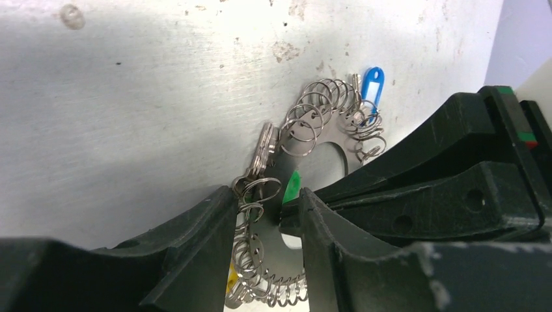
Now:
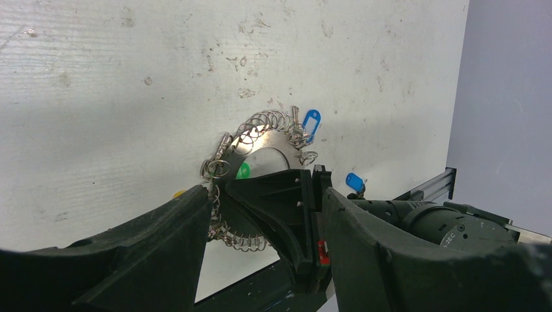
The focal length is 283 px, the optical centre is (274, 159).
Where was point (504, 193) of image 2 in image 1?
hidden
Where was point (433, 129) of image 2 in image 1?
hidden
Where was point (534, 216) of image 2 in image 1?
out of view
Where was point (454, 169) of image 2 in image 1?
hidden
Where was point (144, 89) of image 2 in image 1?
[65, 40]
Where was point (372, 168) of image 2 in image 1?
hidden
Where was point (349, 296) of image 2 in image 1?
on the gripper
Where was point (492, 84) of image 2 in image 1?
[535, 40]
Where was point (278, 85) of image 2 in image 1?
[332, 38]
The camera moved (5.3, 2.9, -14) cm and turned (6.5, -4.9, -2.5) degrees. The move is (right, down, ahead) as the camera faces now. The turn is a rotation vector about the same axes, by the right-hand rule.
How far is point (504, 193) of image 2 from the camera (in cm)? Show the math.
In image 1: hidden, so can't triangulate
Depth ≈ 71.0 cm
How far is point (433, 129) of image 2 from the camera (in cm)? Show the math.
In image 1: hidden, so can't triangulate
Depth ≈ 65.4 cm
